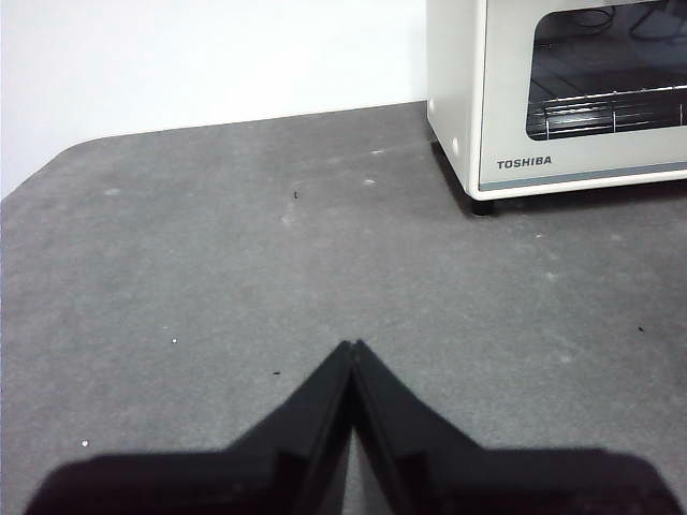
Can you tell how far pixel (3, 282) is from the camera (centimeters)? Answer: Approx. 40.4 cm.
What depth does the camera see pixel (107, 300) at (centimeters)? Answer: Approx. 36.6 cm.
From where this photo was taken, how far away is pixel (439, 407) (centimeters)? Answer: Approx. 25.7 cm.
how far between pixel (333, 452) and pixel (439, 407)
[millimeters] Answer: Approx. 176 mm.
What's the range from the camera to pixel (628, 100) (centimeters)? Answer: Approx. 35.1 cm.
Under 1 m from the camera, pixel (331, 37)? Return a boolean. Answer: True
